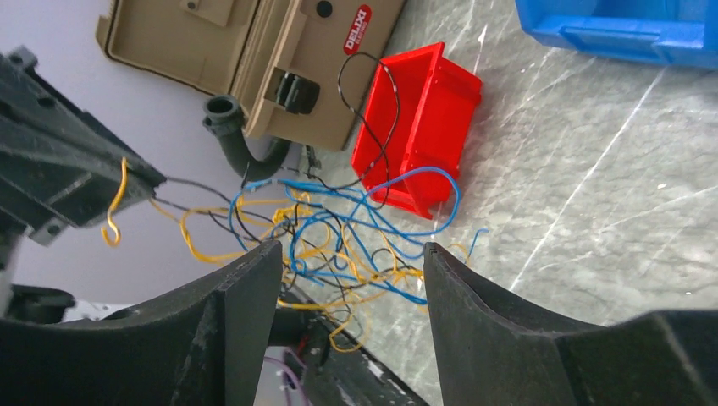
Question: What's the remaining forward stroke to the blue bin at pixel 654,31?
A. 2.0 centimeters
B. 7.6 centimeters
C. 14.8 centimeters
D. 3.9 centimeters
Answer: C. 14.8 centimeters

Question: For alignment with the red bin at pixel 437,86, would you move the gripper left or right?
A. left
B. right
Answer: B. right

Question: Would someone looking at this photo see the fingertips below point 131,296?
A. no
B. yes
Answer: A. no

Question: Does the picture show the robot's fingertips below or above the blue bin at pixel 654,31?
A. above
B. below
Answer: B. below

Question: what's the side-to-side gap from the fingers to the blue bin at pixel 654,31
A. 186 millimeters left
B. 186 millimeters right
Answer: B. 186 millimeters right

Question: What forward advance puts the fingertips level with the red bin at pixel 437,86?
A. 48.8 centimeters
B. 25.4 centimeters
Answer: B. 25.4 centimeters

